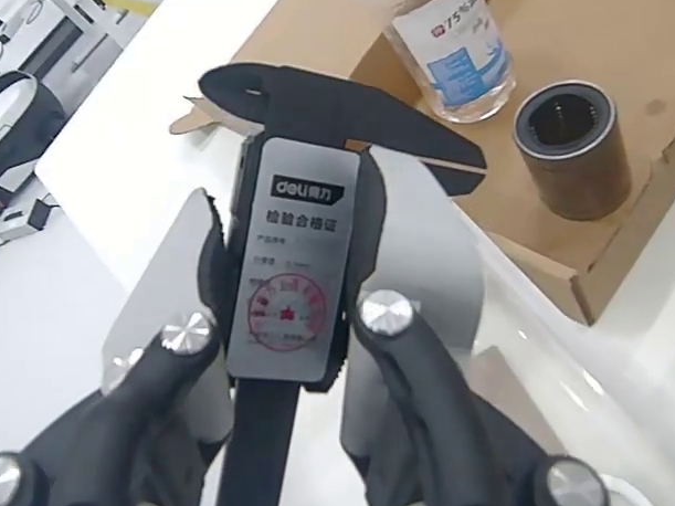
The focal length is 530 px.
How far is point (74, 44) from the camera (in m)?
3.20
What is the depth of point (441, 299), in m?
0.09
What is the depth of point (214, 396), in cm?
8.9
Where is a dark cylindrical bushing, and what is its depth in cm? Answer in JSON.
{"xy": [570, 144], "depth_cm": 26.8}
